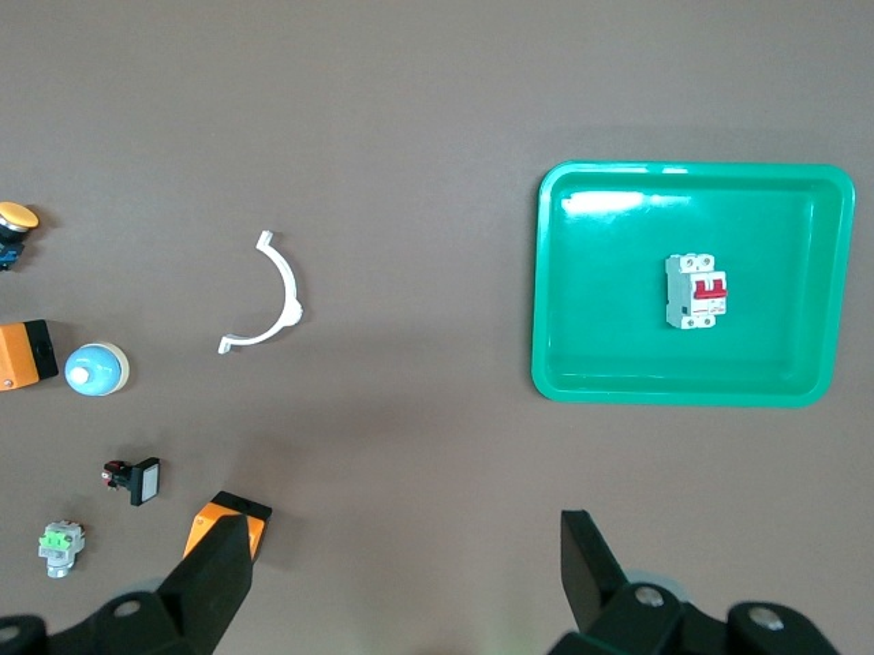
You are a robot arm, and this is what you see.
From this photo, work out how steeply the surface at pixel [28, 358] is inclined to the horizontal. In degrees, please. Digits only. 88
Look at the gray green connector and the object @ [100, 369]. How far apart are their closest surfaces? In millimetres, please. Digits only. 183
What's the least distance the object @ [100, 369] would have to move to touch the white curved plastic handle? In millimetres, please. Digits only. 118
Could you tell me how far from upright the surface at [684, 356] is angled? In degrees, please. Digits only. 89
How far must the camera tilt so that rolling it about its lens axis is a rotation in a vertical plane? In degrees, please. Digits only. 81
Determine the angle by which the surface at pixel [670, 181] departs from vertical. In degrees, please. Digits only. 36
